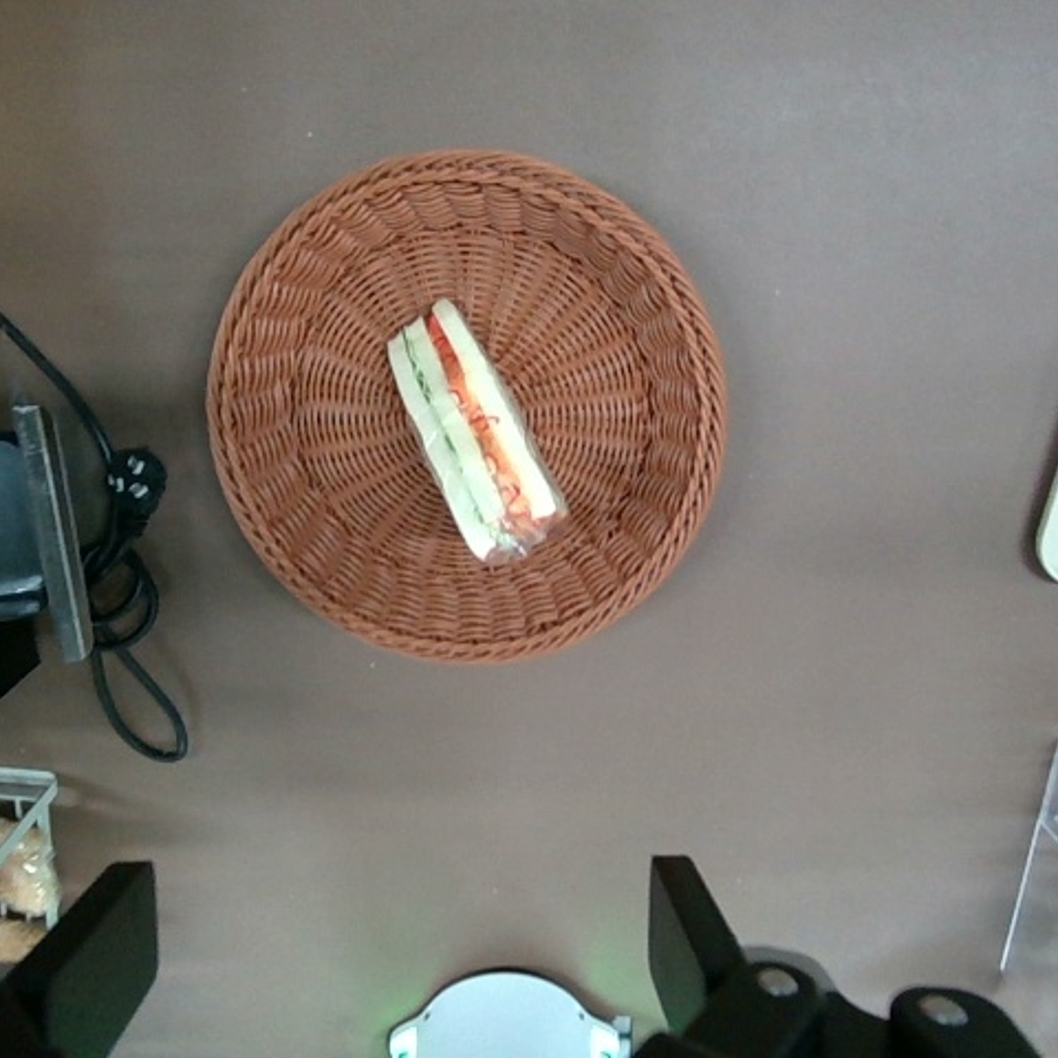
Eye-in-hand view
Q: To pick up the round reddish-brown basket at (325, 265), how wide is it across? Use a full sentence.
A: The physical width of the round reddish-brown basket at (325, 265) comes out to 291 mm.
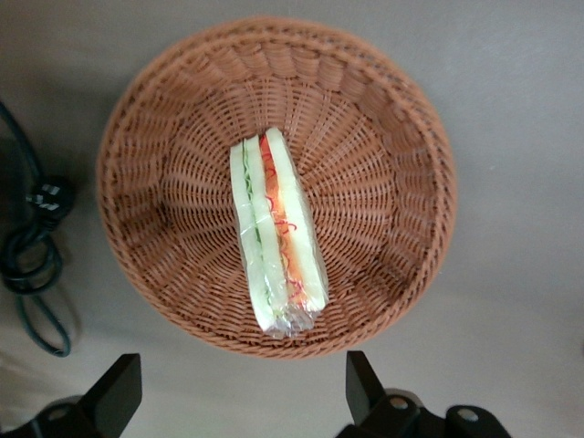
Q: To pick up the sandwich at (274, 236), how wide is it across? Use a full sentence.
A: The physical width of the sandwich at (274, 236) comes out to 55 mm.
